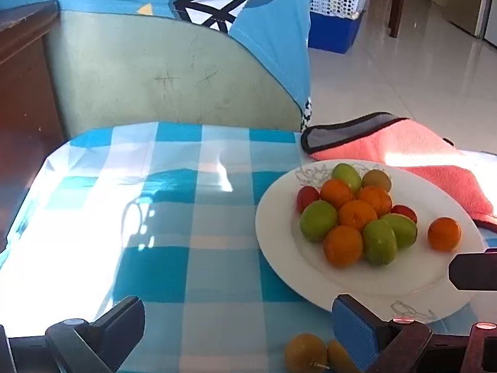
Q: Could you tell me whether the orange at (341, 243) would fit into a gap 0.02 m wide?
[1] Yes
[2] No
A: 2
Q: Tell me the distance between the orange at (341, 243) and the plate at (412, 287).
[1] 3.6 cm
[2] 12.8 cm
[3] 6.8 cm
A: 3
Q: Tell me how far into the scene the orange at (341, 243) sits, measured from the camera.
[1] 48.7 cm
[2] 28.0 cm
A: 2
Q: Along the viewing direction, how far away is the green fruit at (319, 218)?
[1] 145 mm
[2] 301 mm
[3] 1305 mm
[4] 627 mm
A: 2
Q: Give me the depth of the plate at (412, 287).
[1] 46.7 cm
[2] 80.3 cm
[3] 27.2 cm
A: 3
